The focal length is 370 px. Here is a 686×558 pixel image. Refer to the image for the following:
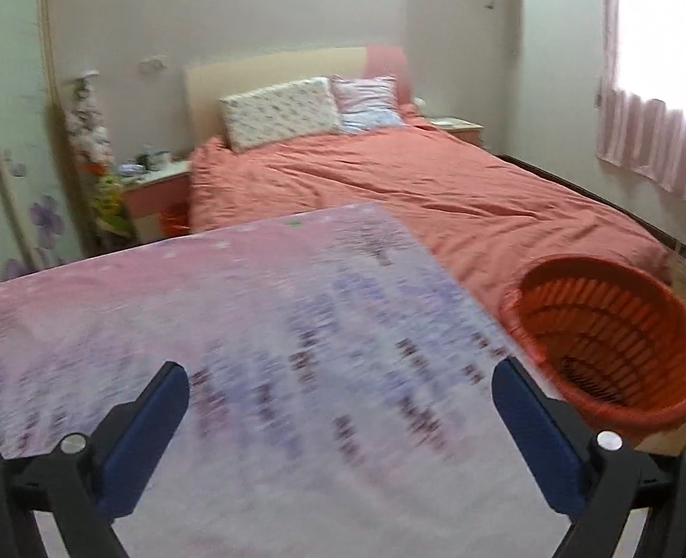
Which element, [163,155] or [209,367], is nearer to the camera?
[209,367]

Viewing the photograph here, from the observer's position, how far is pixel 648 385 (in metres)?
0.36

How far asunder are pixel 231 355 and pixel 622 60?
2771mm

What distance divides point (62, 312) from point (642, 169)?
111.18 inches

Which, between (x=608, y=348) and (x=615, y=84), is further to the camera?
(x=615, y=84)

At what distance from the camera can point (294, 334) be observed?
1.084 feet

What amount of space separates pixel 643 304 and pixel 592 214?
858 mm

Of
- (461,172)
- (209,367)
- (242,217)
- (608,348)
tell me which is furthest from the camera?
(461,172)

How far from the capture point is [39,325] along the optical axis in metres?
0.35

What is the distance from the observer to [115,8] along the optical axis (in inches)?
56.40

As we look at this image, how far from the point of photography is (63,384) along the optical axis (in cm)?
27.3

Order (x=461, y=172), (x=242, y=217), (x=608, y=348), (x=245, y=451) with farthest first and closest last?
1. (x=461, y=172)
2. (x=242, y=217)
3. (x=608, y=348)
4. (x=245, y=451)

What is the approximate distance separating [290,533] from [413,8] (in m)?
2.87

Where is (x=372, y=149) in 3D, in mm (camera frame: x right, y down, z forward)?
(149, -649, 1779)

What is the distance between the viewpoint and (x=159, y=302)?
381 mm

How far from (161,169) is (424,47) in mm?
2000

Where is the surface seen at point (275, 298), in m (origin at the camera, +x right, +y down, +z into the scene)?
(-0.070, 0.020, 0.379)

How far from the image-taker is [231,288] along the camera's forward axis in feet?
1.30

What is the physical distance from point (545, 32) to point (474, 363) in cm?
308.3

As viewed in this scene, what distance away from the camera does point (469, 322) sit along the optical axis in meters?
0.33

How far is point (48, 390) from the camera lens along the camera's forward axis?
26.4cm

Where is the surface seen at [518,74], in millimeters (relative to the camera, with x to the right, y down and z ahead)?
(1503, -1721, 2534)

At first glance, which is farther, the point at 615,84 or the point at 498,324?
the point at 615,84
